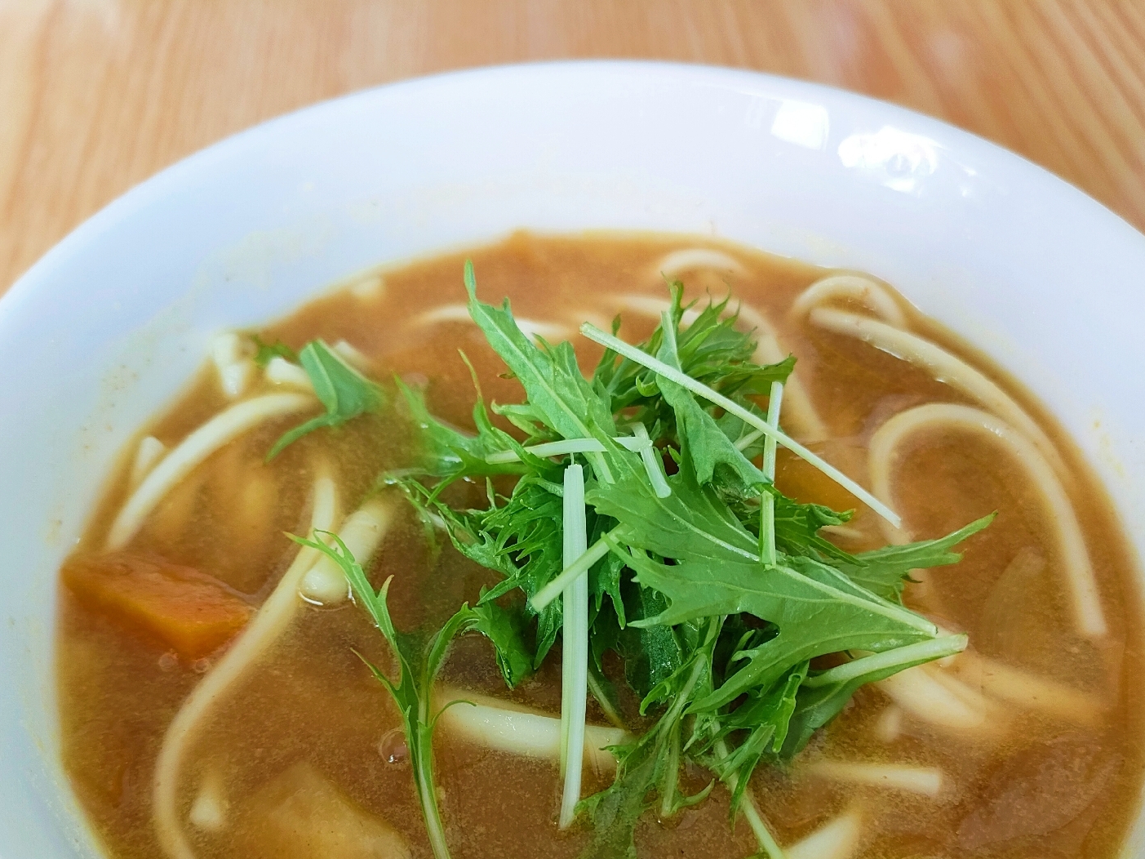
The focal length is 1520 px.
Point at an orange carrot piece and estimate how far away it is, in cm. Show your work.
Position in the image: (158, 599)
Edge pixels: (62, 567), (241, 627)
Apparent size = sqrt((241 - 62)**2 + (627 - 567)**2) = 189 px
True size ~ 2.5 cm
Depth = focal length * true size / apparent size = 1520 * 2.5 / 189 = 20.1 cm
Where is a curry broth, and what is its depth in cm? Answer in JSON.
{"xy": [506, 790], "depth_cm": 18.9}
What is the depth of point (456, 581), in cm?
20.7
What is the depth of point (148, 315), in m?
0.221
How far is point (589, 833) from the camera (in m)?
0.184
